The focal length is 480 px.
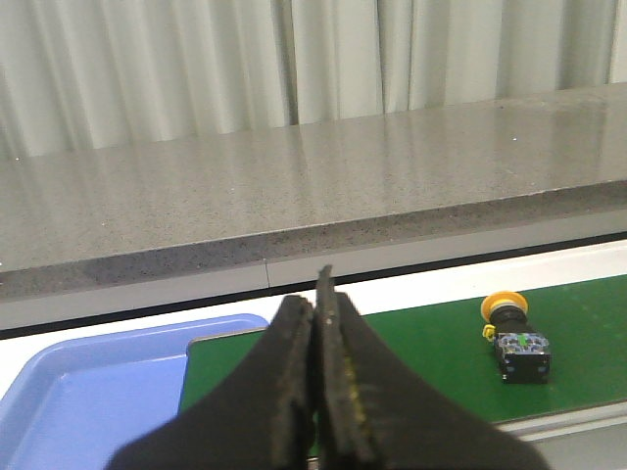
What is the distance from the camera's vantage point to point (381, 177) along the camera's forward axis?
0.791 m

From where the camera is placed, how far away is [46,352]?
53.8 centimetres

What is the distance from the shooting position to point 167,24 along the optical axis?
1156mm

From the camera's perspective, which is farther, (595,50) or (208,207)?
(595,50)

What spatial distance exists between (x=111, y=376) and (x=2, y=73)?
2.990ft

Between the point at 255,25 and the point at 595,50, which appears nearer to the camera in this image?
the point at 255,25

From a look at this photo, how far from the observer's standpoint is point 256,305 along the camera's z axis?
64.4 centimetres

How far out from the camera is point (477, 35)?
124.4 centimetres

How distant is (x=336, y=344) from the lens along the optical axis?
87mm

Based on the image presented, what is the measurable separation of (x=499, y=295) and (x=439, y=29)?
0.979m

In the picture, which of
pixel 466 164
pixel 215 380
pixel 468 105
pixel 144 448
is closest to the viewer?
pixel 144 448

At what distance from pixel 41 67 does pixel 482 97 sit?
110.9 cm

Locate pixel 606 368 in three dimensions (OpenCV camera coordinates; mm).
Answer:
(230, 122, 381)

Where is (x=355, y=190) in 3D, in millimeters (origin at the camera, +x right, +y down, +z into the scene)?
(63, -35, 744)

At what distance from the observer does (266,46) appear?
1.182 m

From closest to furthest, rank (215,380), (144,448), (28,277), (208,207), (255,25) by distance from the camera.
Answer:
1. (144,448)
2. (215,380)
3. (28,277)
4. (208,207)
5. (255,25)

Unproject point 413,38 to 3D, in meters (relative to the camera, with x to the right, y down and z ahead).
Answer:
(0.250, -0.438, 1.211)

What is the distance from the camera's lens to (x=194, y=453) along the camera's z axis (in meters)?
0.058

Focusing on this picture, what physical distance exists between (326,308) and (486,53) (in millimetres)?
1307

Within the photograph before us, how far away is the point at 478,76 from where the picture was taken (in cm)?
127.9

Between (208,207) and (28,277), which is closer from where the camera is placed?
(28,277)

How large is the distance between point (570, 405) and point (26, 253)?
643 millimetres

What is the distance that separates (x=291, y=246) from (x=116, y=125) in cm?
79.7
